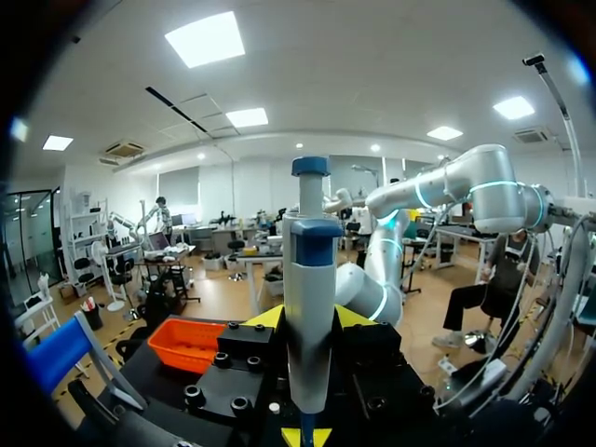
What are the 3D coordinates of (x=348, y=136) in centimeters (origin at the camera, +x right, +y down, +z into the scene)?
(81.6, -190.7, 351.4)

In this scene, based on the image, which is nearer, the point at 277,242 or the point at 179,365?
the point at 179,365

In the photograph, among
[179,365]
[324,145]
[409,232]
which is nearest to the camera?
[179,365]

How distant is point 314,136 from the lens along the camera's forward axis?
11.580 ft

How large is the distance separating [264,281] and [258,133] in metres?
2.71

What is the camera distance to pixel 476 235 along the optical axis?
2.08 metres

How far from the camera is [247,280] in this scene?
3.04 metres

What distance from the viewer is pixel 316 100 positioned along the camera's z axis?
7.485ft

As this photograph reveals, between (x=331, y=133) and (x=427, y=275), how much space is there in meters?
3.12

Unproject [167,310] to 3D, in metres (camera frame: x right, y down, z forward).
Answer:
(-1.006, 0.557, 1.077)

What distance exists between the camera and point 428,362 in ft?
3.50

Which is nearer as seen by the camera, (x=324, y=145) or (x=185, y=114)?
(x=185, y=114)

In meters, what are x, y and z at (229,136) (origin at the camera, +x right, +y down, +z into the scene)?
(-1.511, -1.879, 3.302)

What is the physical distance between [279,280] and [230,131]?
2.78 m

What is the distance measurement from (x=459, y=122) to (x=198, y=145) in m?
4.89

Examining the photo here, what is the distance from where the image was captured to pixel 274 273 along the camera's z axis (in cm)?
269.1

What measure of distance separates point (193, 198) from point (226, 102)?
3.42m

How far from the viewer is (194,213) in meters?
4.71

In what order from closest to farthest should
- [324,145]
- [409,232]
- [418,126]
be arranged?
1. [409,232]
2. [418,126]
3. [324,145]

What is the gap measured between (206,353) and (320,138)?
396.3cm

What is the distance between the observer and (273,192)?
4.76 metres

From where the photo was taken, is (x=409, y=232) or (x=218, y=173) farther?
(x=218, y=173)

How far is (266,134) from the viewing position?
336.7 cm
